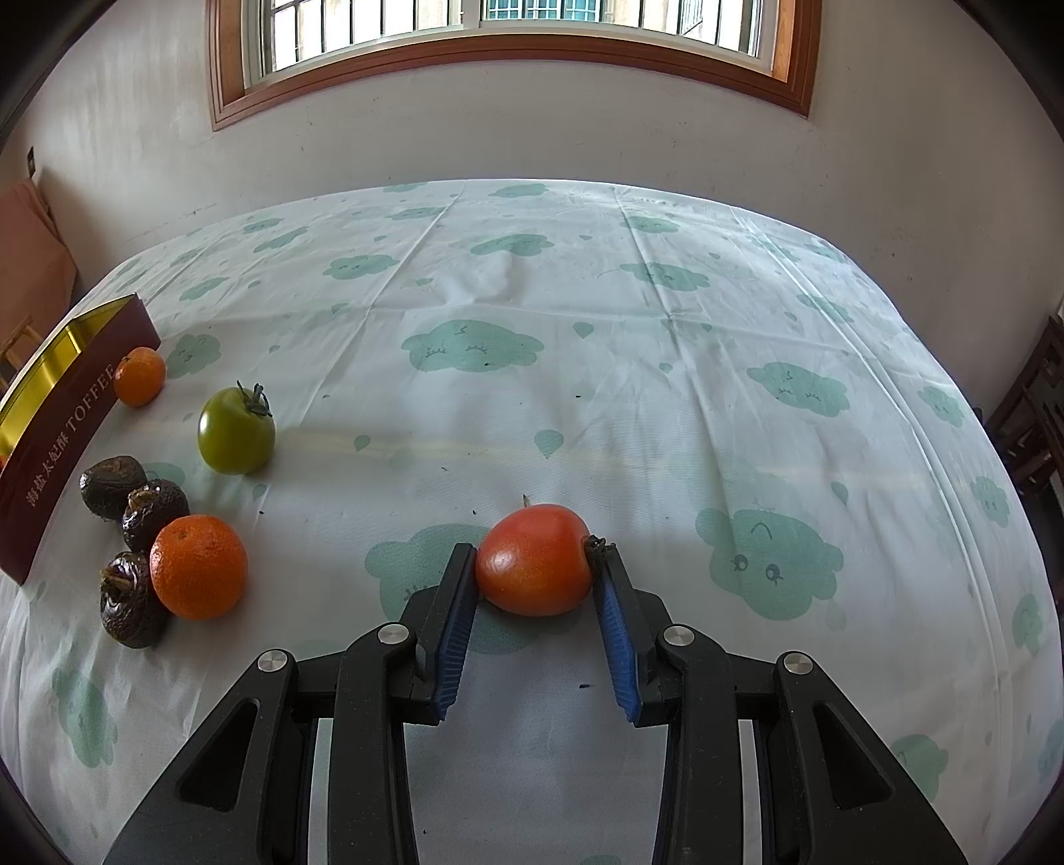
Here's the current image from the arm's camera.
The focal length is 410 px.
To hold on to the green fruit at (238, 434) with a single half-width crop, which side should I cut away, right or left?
right
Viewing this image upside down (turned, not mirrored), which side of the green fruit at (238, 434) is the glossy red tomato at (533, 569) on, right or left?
left
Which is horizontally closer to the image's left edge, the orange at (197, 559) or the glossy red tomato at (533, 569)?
the orange
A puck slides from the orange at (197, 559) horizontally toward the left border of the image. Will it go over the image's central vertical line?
no
